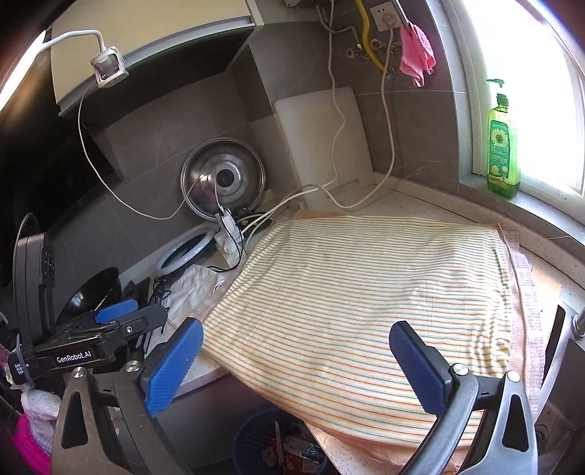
Compared with the surface at 459,171, the surface at 190,284 is farther from the lens by 133mm.
Compared with the surface at 442,246, the surface at 151,144 is farther from the lens by 193mm.
Compared with the surface at 394,426, the surface at 464,283 is farther from the lens by 117mm.
The photo places the surface at 419,279 at a depth of 345mm.
